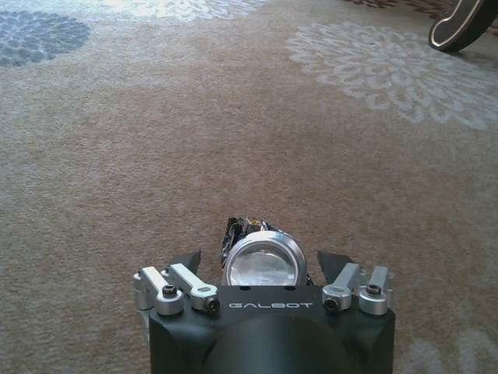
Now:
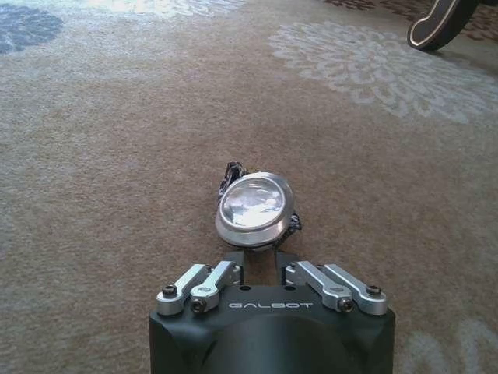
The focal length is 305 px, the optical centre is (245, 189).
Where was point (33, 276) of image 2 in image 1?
[67, 274]
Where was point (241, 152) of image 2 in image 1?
[256, 159]
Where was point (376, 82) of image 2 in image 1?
[392, 87]
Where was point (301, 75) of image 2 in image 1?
[317, 80]
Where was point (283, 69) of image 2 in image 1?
[300, 74]
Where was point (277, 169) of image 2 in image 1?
[290, 176]
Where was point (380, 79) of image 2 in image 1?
[397, 83]
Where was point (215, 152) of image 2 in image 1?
[231, 159]
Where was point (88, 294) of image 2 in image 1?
[114, 293]
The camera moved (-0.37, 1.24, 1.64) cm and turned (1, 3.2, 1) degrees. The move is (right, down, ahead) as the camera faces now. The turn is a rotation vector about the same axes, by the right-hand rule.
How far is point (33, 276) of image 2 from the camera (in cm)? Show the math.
In image 1: (67, 274)
Lens distortion: small
Corrected for the turn = (67, 274) rotated by (-1, -3.2, -1) degrees = (44, 286)
Parallax in x = 44 - 33 = 11 px
Pixels from centre = 44 - 245 = -201 px
Depth = (focal length * move right - pixels from centre * move ahead) / parallax = (305 * (-0.37) - (-201) * 1.64) / 11 = (-112.85 - (-329.64)) / 11 = 216.79 / 11 = 19.7 cm
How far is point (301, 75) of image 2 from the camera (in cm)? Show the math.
In image 1: (317, 80)
Lens distortion: small
Corrected for the turn = (317, 80) rotated by (-1, -3.2, -1) degrees = (297, 86)
Parallax in y = 86 - 75 = 11 px
Pixels from centre = 86 - 189 = -103 px
Depth = (focal length * move down - pixels from centre * move ahead) / parallax = (305 * 1.24 - (-103) * 1.64) / 11 = (378.2 - (-168.92)) / 11 = 547.12 / 11 = 49.7 cm
